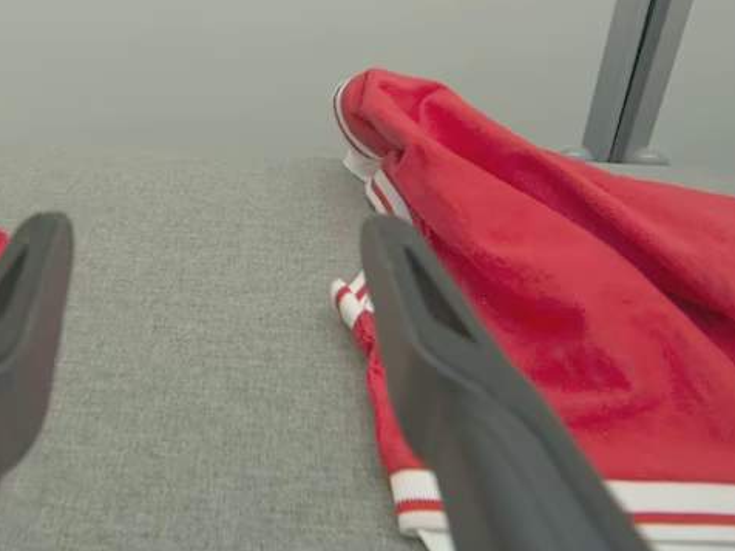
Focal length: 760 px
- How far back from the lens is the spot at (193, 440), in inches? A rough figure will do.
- 10 in
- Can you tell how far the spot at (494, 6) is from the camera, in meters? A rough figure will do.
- 0.67 m
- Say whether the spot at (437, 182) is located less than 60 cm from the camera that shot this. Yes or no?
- yes
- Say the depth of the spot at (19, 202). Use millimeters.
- 362 mm
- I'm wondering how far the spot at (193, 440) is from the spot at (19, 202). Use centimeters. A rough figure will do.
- 19 cm
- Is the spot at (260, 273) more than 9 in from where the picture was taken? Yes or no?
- yes
